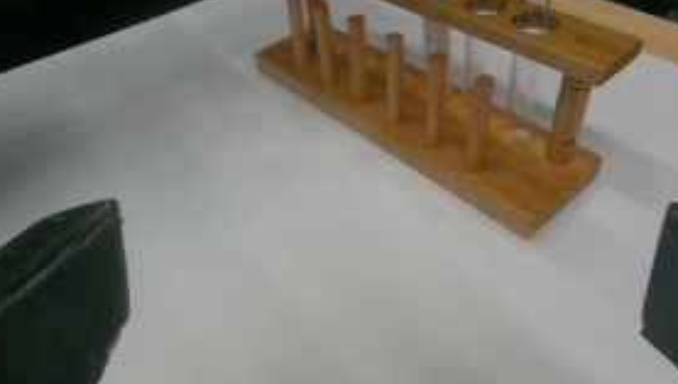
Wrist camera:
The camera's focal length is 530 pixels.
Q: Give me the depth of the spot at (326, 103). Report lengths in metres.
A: 0.355 metres
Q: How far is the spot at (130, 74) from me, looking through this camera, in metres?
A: 0.419 metres
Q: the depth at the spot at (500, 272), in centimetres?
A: 26.0 centimetres
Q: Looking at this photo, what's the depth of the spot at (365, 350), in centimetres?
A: 23.5 centimetres
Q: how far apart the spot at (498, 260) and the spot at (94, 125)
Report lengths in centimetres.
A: 28.5 centimetres
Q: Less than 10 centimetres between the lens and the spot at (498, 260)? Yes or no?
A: No
